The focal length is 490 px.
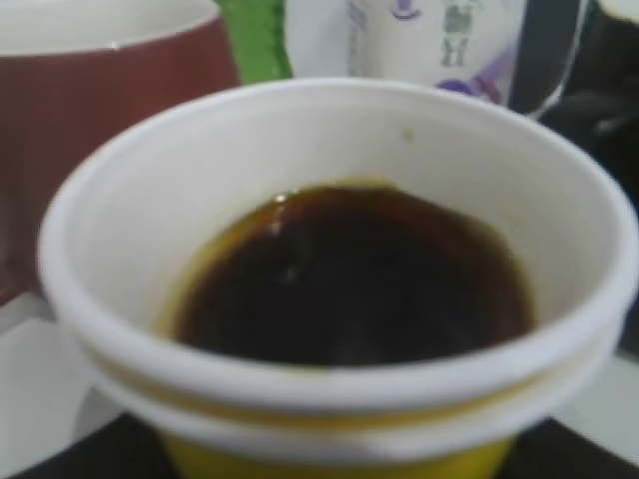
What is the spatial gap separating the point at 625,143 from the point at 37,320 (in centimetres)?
16.7

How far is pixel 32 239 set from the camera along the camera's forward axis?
0.427 feet

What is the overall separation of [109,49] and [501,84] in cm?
12.4

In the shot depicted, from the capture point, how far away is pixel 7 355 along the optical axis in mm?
142

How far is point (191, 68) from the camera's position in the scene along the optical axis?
0.123 metres

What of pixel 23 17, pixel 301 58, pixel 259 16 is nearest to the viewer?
pixel 23 17

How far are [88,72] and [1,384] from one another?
0.289ft

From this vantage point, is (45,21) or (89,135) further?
(45,21)

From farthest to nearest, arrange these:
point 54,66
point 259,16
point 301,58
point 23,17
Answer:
point 301,58, point 259,16, point 23,17, point 54,66

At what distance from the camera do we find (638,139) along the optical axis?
10.7 centimetres

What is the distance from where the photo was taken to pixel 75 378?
0.442 feet

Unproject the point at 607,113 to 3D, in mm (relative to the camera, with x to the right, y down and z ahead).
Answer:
(59, -22, 101)

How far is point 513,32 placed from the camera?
16.1cm

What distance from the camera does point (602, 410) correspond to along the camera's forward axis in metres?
0.123

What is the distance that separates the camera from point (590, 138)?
102 millimetres

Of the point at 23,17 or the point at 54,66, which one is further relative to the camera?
the point at 23,17

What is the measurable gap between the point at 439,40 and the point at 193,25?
0.076 m

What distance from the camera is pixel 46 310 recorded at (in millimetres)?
156

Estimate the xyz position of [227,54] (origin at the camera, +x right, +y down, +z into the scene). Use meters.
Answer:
(-0.026, -0.048, 0.139)

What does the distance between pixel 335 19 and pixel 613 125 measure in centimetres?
25.7

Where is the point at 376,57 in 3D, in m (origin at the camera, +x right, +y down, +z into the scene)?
(0.019, -0.054, 0.160)

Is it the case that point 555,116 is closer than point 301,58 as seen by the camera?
Yes
